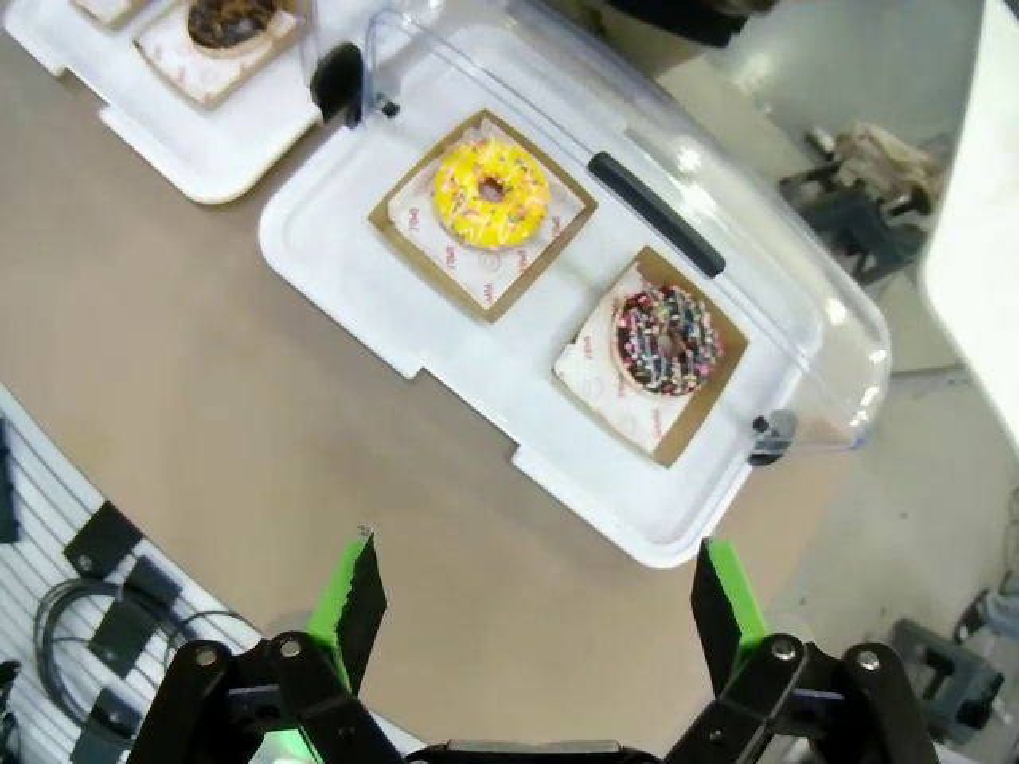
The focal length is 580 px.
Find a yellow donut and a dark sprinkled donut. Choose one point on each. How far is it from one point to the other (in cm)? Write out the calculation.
Yellow donut: at (489, 183), depth ≈ 45.5 cm
Dark sprinkled donut: at (220, 24), depth ≈ 40.4 cm
Gap across the image ≈ 29.9 cm
Depth gap = 45.5 - 40.4 = 5.1 cm
Straight-line distance = √(gap across the image² + depth gap²) = √(29.9² + 5.1²) = 30.3 cm
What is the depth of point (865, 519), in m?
1.554
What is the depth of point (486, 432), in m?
0.467
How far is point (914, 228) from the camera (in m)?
1.177
